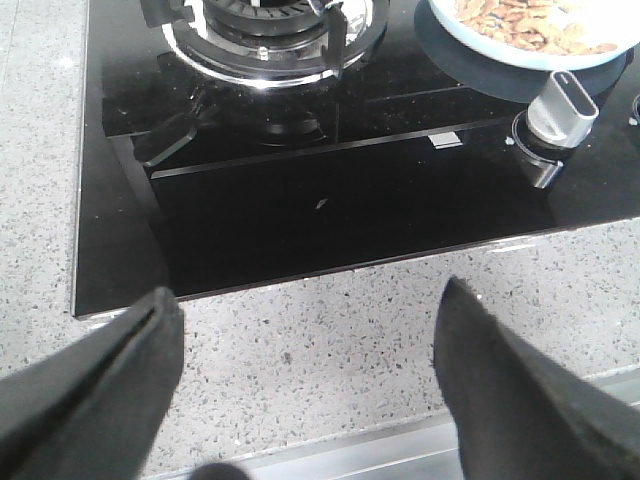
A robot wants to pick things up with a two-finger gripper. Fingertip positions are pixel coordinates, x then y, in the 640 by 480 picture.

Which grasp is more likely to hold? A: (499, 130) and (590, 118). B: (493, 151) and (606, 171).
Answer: A

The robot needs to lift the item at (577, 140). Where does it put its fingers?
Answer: [[495, 98], [617, 153]]

